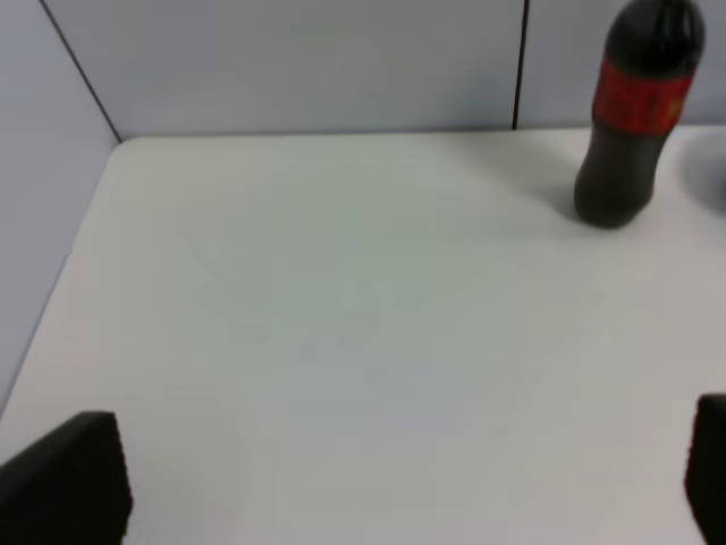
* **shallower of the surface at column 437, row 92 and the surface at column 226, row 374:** the surface at column 226, row 374
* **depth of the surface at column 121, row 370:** 47.4 cm
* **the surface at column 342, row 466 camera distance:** 42.2 cm
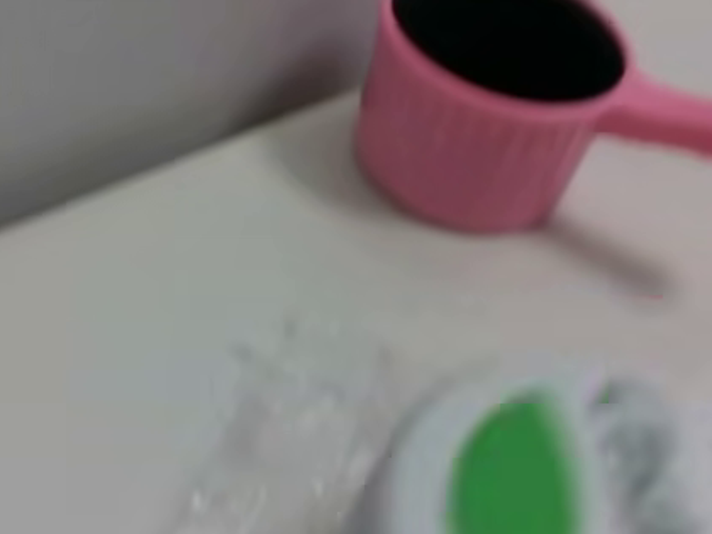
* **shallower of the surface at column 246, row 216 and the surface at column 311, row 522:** the surface at column 311, row 522
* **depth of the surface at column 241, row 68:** 40.9 cm
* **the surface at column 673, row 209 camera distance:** 45.9 cm
